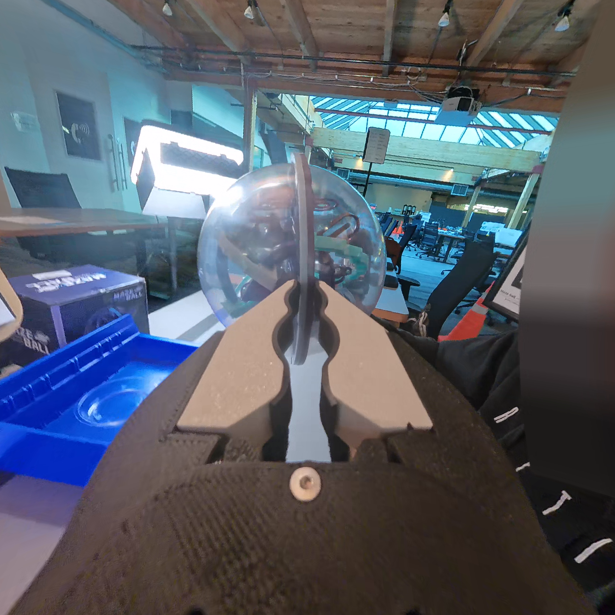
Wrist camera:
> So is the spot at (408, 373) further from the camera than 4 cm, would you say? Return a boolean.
true
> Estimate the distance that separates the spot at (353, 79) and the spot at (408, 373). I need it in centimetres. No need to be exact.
around 590 cm
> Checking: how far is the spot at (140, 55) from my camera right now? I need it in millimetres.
around 4344 mm
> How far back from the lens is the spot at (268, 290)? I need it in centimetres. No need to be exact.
around 15 cm
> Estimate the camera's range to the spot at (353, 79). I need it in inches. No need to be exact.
around 174 in
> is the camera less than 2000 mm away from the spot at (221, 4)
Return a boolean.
false
